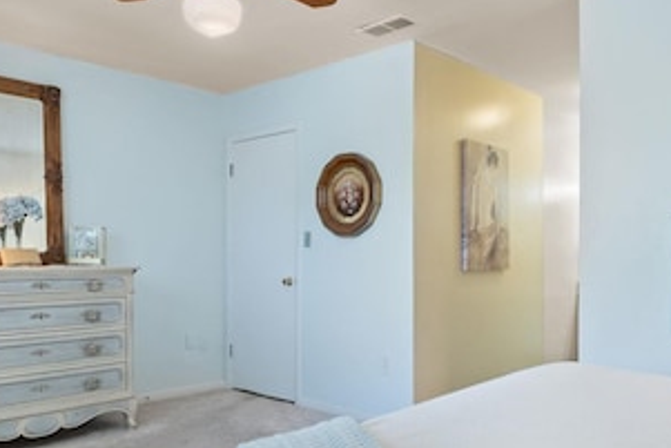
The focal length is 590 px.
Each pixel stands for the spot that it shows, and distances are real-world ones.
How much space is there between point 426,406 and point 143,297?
10.8 ft

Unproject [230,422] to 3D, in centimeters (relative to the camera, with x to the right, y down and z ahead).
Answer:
(-69, 131, 379)

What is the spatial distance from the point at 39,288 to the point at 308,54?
2.26m

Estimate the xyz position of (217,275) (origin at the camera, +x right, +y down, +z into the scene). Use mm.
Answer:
(-975, 442, 4873)

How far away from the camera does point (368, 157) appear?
4.03 m

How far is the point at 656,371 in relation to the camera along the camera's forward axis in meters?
2.79

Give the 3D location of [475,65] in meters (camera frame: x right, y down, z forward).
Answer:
(1.02, -1.12, 4.34)

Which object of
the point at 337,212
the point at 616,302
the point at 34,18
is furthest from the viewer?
the point at 337,212

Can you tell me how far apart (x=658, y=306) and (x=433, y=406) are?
1.81m

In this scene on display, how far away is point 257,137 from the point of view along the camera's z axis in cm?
475

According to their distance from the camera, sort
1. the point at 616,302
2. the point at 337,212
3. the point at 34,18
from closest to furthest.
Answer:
the point at 616,302 → the point at 34,18 → the point at 337,212

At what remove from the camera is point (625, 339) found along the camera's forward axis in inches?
114

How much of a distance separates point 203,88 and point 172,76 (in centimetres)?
33

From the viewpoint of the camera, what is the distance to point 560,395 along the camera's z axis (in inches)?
67.3

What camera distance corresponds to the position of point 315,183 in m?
4.35

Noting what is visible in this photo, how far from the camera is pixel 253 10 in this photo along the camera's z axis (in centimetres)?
333

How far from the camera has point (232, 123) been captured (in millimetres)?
4959

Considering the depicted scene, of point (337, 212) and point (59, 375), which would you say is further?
point (337, 212)

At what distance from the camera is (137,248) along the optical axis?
174 inches

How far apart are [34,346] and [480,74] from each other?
3495 mm

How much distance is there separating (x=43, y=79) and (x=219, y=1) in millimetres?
2504

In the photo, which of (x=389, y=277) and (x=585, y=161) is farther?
(x=389, y=277)
